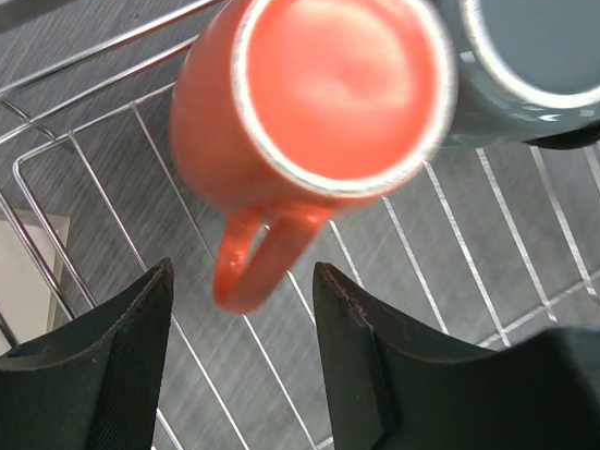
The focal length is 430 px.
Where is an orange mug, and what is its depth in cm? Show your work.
Location: (315, 92)
Edge pixels: (212, 22), (367, 204)
Span in pixels = √((367 − 212)² + (204 − 22)²) = 239 px
Real span ≈ 6.0 cm
Depth = focal length × real span ÷ span in pixels = 430 × 6.0 ÷ 239 = 10.8 cm
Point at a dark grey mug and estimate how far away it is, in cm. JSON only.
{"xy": [523, 13], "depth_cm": 12.7}
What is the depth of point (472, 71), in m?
0.128
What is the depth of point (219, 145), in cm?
11.0
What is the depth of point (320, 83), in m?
0.101
